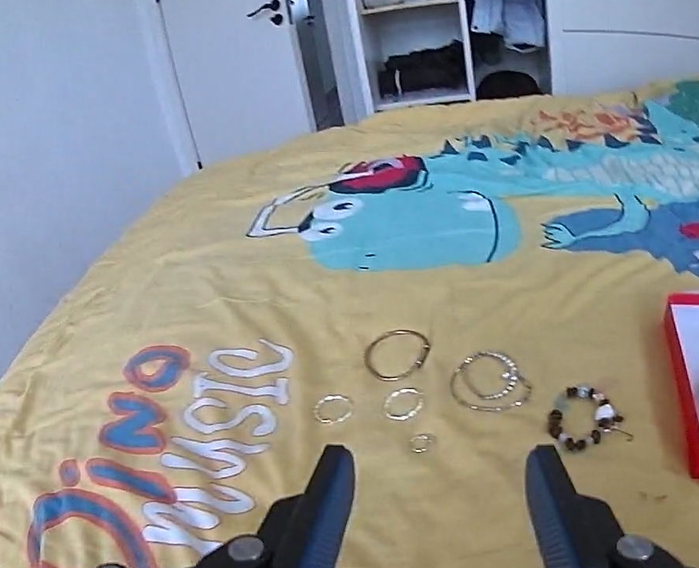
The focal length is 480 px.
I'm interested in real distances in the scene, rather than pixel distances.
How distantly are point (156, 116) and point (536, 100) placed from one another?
1.875 meters

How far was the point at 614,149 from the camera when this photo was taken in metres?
0.846

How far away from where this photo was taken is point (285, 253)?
0.754 metres

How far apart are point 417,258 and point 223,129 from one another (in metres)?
1.886

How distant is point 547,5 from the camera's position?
4.375 ft

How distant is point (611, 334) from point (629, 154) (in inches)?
21.62

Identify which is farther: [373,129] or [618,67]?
[618,67]

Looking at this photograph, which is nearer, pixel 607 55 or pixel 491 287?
pixel 491 287

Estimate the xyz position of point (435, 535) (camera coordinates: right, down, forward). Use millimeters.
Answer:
(58, 185, 318)

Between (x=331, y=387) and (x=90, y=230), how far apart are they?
5.714 ft

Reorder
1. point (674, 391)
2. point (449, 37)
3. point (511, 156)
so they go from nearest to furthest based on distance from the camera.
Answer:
point (674, 391) → point (511, 156) → point (449, 37)

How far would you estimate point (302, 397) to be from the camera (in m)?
0.485

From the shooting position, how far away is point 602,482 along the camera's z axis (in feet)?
1.034

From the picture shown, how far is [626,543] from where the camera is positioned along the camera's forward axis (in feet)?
0.217

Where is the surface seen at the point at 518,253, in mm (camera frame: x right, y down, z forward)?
(220, -43, 609)

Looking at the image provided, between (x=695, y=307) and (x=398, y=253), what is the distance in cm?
39.6

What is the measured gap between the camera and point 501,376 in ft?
1.446

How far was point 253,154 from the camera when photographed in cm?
135.3

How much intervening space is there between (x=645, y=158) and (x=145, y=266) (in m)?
0.975

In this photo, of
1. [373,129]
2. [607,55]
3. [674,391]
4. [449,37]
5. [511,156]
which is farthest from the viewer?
[449,37]

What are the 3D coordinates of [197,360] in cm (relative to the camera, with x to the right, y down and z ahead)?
(-18.9, 8.9, 56.8)

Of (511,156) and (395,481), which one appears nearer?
(395,481)

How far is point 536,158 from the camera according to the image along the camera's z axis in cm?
86.3
